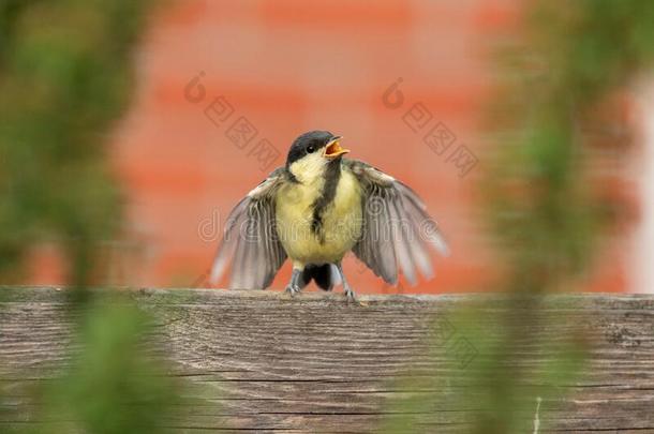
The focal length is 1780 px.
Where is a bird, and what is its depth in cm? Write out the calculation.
Location: (326, 222)
Opposite edges: (225, 228), (431, 218)
Apparent size = √((431 - 225)² + (228 - 218)²) = 206 px
Actual size ≈ 10.2 cm
Depth = focal length × actual size / apparent size = 1780 × 10.2 / 206 = 88.1 cm
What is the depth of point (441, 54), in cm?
92.7
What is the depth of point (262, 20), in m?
0.932
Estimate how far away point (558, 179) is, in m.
0.394
